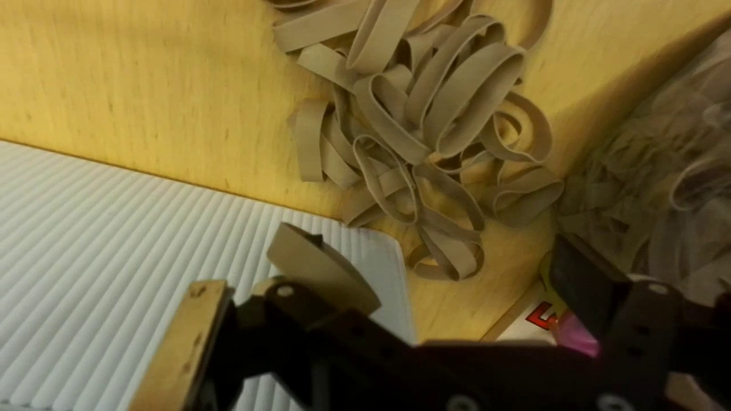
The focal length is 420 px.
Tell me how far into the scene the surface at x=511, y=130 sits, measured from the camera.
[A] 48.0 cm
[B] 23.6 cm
[B] 23.6 cm
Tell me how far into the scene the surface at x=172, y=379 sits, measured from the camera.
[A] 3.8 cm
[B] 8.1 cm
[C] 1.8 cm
[B] 8.1 cm
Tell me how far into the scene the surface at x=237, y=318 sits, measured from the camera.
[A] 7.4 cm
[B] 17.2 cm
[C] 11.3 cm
[C] 11.3 cm
